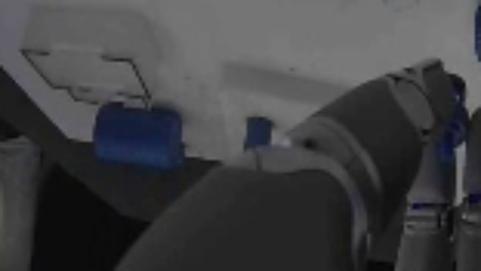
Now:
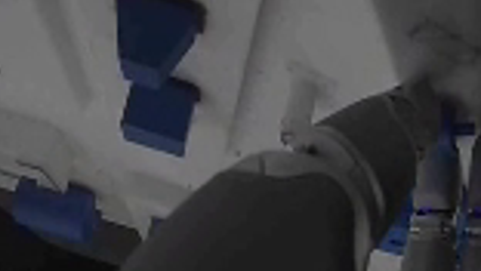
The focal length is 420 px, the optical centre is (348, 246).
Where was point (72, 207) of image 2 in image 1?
[158, 132]
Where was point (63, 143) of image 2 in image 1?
[152, 35]
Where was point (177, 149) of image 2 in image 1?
out of view
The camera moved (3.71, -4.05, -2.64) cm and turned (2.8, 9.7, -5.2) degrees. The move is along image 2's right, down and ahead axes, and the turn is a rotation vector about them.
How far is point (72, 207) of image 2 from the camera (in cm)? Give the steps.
Same point in image 1: (158, 132)
Lens distortion: too large to triangulate
Estimated depth: about 26.5 cm
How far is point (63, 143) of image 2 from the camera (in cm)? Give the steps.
Same point in image 1: (152, 35)
Lens distortion: too large to triangulate
Estimated depth: about 20.0 cm
